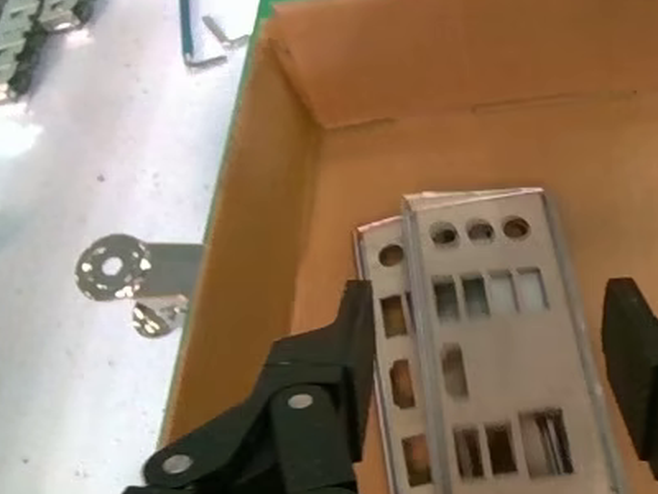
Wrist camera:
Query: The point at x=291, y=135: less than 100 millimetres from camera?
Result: No.
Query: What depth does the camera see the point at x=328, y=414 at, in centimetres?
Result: It's roughly 11.4 centimetres from the lens.
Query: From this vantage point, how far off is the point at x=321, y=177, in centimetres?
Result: Looks like 26.4 centimetres.
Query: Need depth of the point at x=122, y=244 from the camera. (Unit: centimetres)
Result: The point at x=122, y=244 sits about 27.0 centimetres away.
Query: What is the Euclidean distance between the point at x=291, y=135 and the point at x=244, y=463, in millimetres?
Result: They're about 158 millimetres apart.
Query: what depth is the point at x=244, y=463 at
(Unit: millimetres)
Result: Close to 112 millimetres.
